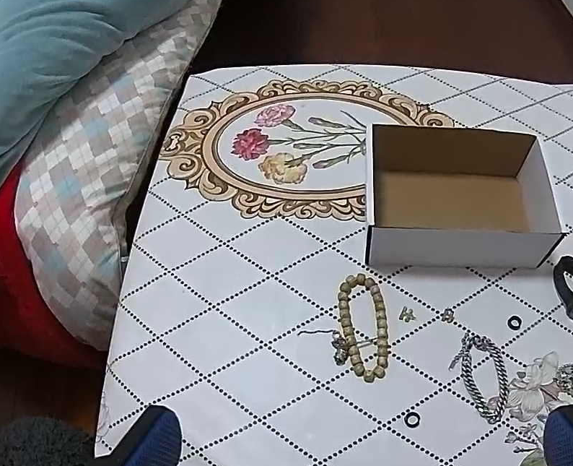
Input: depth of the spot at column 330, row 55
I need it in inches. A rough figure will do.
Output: 49 in from the camera.
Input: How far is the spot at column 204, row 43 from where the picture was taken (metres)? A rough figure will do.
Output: The camera is 1.34 m from the spot at column 204, row 43.
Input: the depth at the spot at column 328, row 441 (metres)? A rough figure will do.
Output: Roughly 0.34 m.
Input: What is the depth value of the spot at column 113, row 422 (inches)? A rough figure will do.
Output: Looks like 14 in.
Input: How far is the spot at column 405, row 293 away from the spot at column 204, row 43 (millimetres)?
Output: roughly 1217 mm
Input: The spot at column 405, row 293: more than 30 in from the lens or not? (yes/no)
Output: No.
